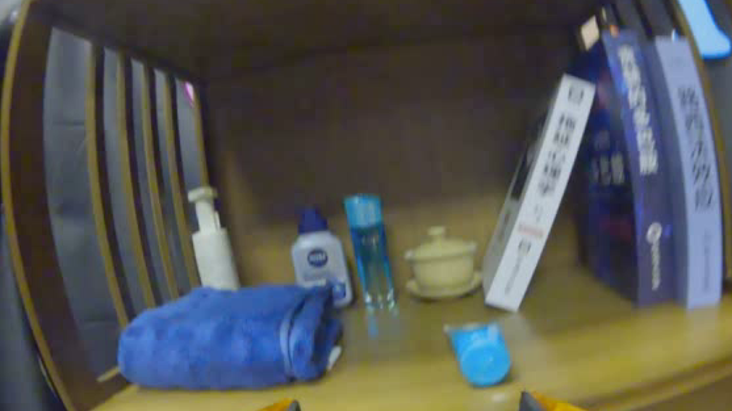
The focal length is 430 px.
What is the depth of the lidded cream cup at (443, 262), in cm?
45.4
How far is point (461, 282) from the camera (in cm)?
44.8
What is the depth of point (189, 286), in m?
0.430
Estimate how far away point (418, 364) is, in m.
0.301
